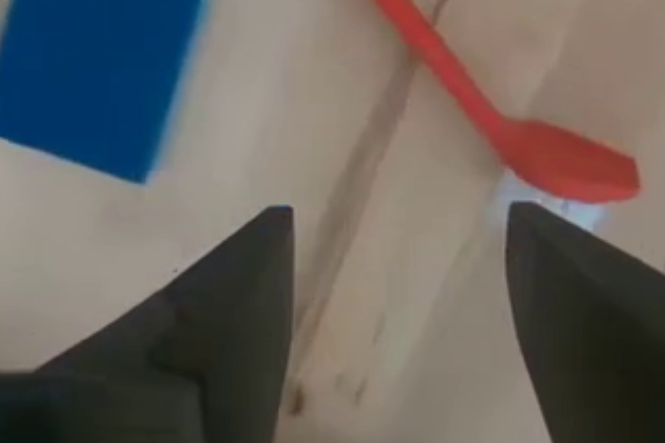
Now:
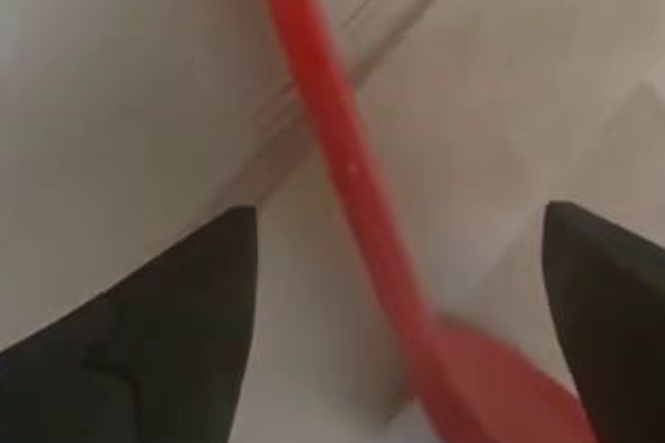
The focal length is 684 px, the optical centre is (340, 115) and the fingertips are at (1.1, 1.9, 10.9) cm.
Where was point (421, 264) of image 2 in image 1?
[494, 97]
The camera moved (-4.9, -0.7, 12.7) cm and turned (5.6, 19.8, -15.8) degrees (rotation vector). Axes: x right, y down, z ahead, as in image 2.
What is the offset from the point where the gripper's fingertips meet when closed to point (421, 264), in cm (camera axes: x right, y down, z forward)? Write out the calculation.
In image 1: (494, 97)
Lens distortion: small
Without the rotation = (494, 97) rotated by (-5.6, -19.8, 15.8) degrees = (247, 173)
Shift in x = 247 - 421 = -174 px
Pixels from centre = 247 - 340 = -93 px
Depth = (focal length * move right - pixels from centre * move ahead) / shift = (684 * (-4.9) - (-93) * 12.7) / (-174) = (-3351.6 - (-1181.1)) / (-174) = -2170.5 / (-174) = 12.5 cm
Right of the camera = (x - centre x) * depth / focal length = (421 - 340) * 12.5 / 684 = 1.5 cm
Down from the camera = (y - centre y) * depth / focal length = (264 - 115) * 12.5 / 684 = 2.7 cm
From the fingertips = (right, down, depth) - fingertips = (1.5, 2.7, 12.5) - (1.1, 1.9, 10.9) = (0.4, 0.8, 1.6) cm
Between the fingers? maybe
